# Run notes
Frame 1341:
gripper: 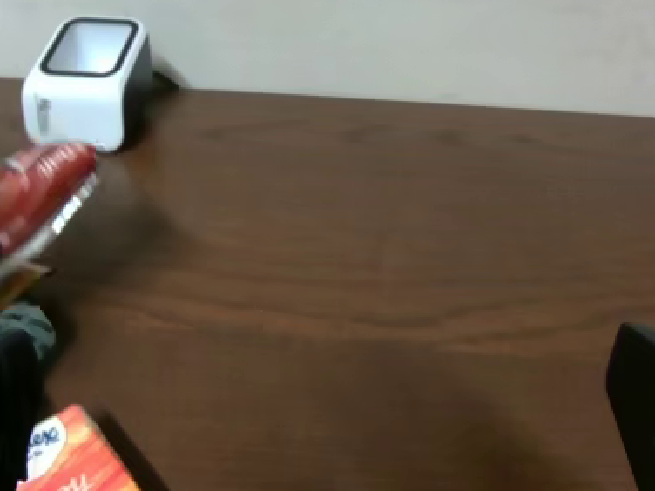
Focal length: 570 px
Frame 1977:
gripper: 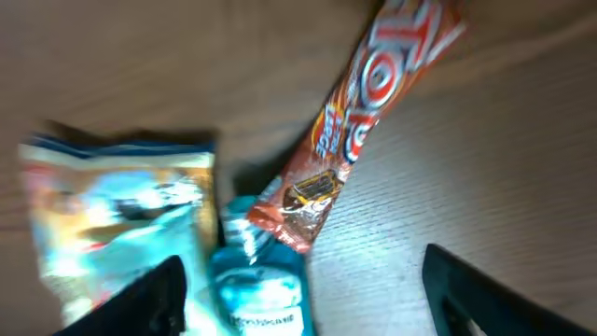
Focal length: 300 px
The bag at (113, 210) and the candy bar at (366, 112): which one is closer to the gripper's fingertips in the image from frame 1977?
candy bar

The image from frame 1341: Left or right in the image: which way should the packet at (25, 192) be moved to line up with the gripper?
right

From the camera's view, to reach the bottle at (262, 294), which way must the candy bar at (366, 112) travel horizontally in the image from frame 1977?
left

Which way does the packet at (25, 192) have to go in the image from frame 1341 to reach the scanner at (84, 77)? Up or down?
up

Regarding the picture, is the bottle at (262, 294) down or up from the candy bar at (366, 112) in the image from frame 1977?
down

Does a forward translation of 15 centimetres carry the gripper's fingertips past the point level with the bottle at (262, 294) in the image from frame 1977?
yes

